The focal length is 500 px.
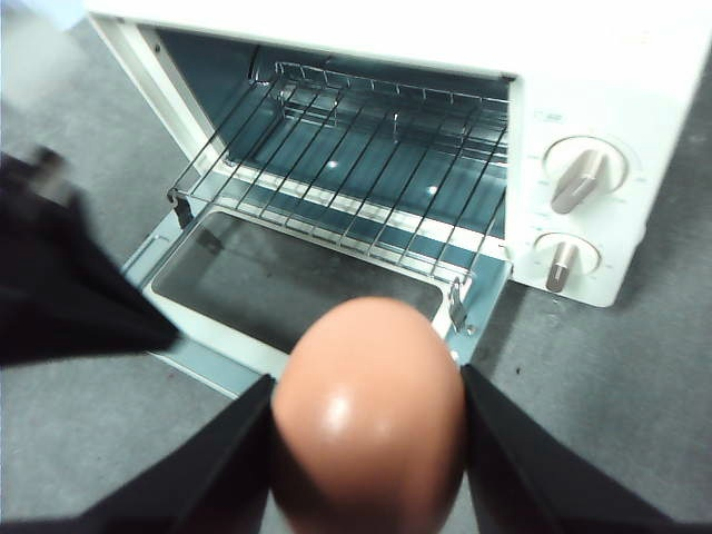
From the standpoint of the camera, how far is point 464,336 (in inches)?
14.10

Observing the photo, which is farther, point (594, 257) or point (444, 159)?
point (444, 159)

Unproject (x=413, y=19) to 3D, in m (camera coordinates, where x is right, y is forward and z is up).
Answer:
(0.023, 0.241, 0.118)

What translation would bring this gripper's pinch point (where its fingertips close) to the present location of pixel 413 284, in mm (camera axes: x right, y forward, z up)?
(38, 278, 15)

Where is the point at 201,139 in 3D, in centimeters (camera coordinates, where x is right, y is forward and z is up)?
(-13.5, 41.8, 10.5)

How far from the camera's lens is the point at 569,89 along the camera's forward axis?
0.21 m

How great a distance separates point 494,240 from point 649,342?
4.96 inches

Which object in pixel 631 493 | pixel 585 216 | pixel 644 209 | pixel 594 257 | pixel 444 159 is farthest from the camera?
pixel 444 159

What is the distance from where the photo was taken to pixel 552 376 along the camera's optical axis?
34.1 cm

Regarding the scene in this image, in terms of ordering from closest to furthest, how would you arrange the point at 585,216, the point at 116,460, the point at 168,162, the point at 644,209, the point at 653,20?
the point at 653,20
the point at 644,209
the point at 585,216
the point at 116,460
the point at 168,162

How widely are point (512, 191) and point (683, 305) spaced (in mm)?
168

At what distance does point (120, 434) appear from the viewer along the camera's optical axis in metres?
0.38

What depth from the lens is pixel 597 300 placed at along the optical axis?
1.074 feet

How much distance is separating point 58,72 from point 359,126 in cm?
48.9

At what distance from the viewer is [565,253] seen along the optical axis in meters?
0.28

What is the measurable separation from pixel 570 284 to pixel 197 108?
0.31 metres

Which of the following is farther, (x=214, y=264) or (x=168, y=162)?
(x=168, y=162)

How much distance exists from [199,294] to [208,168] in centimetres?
11.3

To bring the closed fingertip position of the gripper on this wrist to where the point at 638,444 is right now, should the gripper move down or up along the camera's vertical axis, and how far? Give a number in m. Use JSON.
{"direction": "down", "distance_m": 0.080}

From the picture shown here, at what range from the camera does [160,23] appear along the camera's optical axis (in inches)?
11.75

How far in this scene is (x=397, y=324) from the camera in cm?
9.9

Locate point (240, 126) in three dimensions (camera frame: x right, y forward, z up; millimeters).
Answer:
(-113, 457, 127)

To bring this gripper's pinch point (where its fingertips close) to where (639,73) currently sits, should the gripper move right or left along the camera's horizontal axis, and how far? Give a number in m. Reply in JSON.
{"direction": "right", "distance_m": 0.104}

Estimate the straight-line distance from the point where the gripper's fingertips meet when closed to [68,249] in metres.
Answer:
0.12

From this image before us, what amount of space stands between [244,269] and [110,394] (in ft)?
0.47

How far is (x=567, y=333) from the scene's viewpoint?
1.164 feet

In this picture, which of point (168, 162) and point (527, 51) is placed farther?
point (168, 162)
